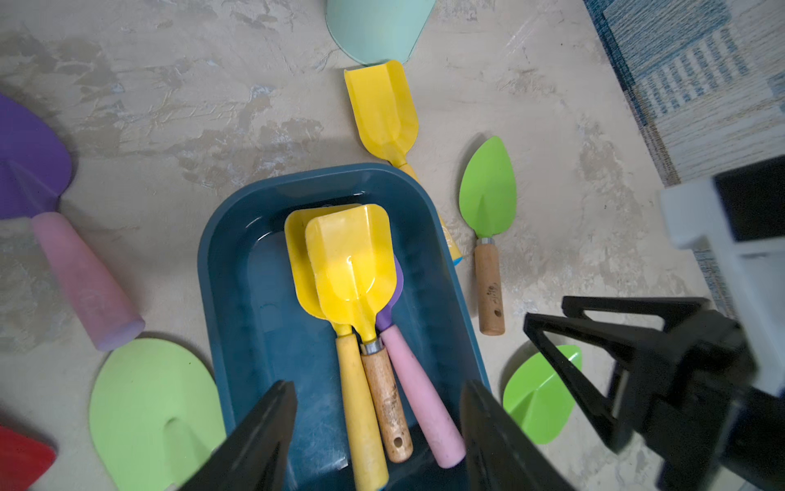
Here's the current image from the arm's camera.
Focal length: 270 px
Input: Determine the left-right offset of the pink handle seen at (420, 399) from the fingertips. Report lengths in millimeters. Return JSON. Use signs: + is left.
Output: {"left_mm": -32}
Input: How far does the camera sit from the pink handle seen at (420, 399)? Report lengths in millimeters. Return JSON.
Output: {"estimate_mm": 211}
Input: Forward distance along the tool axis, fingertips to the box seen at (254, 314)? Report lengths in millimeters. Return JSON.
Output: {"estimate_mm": 105}
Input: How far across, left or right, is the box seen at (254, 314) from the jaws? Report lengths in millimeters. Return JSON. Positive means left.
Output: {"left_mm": 97}
